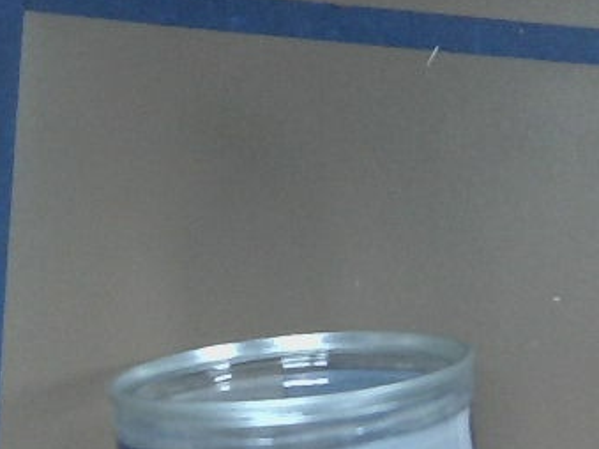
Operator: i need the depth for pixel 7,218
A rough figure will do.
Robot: The depth is 20 centimetres.
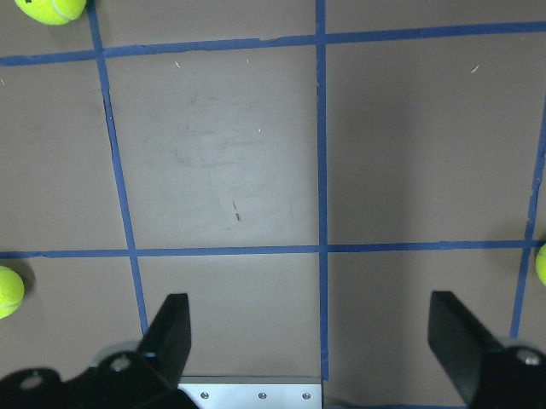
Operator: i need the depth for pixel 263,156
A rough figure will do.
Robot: The depth is 46 centimetres.
